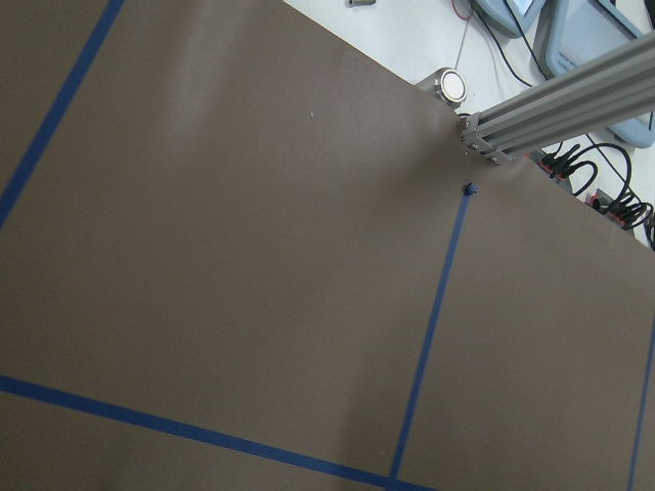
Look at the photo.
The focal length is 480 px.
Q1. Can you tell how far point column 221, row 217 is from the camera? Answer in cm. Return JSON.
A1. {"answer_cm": 41.6}

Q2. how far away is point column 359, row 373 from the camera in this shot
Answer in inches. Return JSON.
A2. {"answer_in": 18.3}

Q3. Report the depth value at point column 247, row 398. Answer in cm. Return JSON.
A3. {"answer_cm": 41.0}

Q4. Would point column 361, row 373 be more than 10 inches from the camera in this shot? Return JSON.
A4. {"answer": true}

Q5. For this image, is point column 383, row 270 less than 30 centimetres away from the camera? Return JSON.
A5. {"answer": false}

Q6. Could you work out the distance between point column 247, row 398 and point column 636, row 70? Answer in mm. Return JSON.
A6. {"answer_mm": 422}

